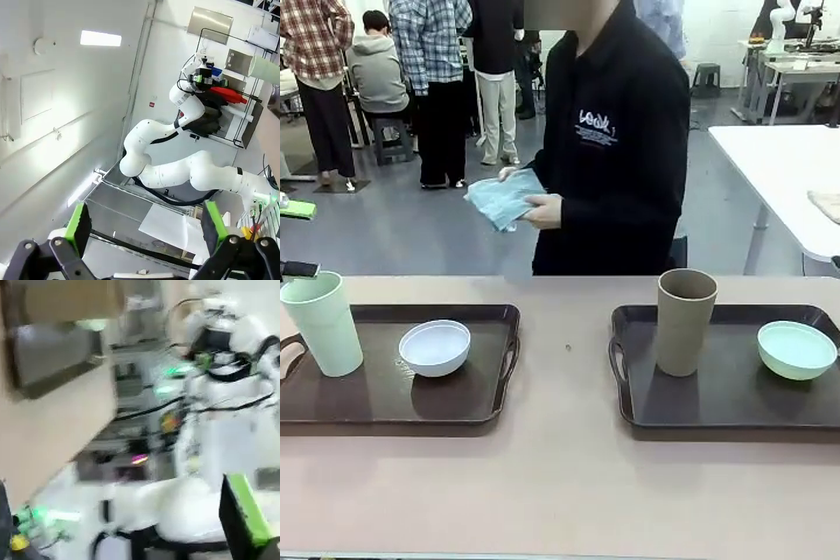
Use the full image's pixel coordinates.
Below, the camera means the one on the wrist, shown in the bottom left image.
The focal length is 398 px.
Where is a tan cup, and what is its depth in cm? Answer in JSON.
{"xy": [69, 295], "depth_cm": 59.8}
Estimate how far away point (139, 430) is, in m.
2.600
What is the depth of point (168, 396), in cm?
251.8
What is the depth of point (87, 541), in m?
0.928
